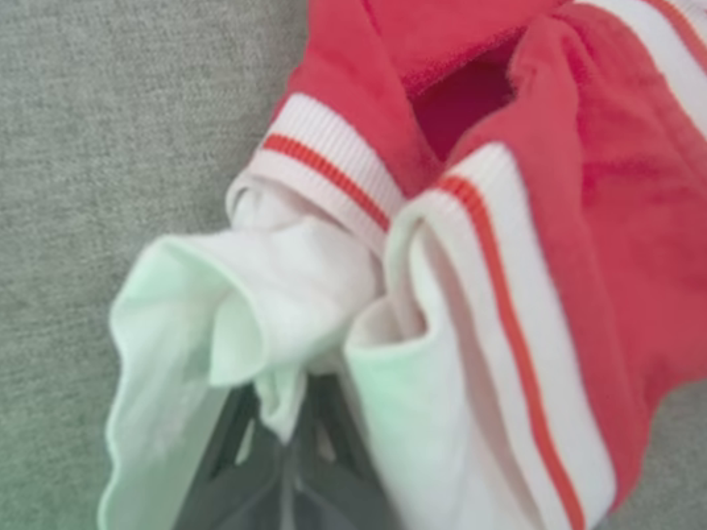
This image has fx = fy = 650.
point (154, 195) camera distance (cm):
12.0
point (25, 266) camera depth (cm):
11.1
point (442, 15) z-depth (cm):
12.3
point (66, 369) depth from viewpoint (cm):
10.8
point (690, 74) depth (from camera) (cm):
12.6
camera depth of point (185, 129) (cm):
12.6
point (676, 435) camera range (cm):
13.5
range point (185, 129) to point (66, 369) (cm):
5.1
